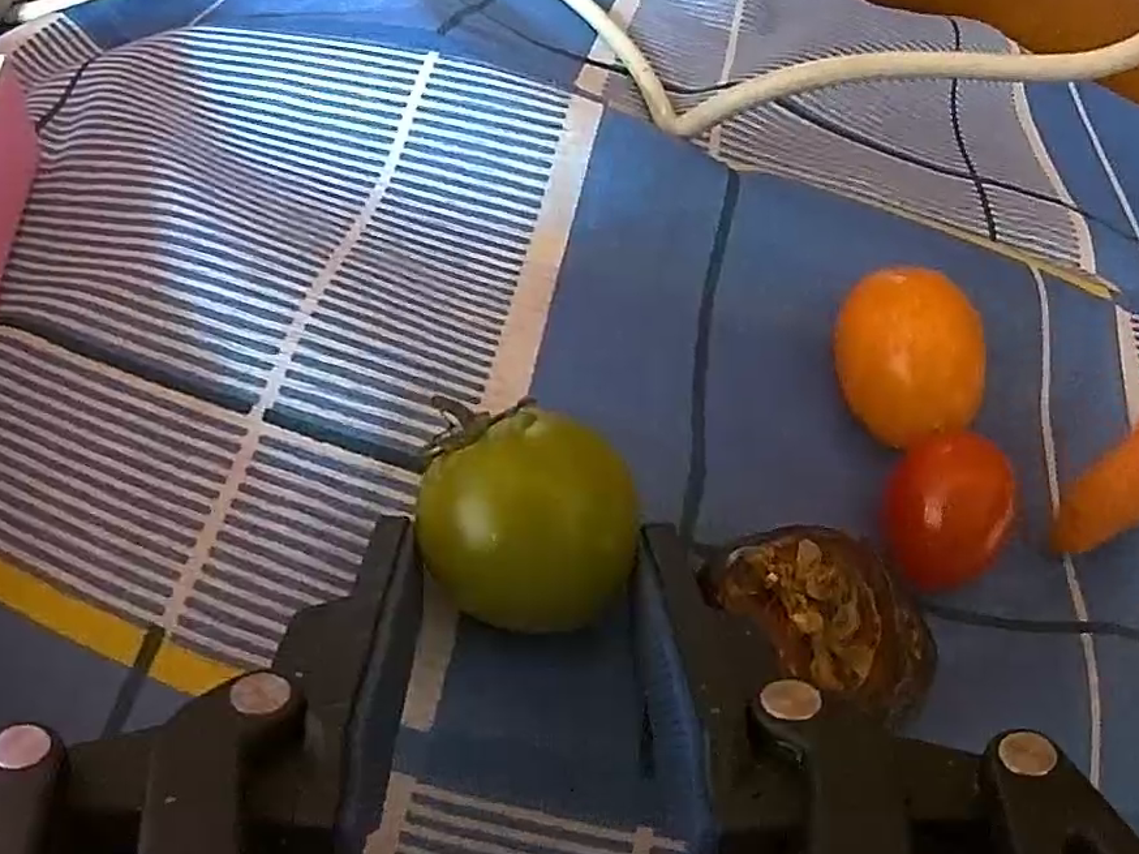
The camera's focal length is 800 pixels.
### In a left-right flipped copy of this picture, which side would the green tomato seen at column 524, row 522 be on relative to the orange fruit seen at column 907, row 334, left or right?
right

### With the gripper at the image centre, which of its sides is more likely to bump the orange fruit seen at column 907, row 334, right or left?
right

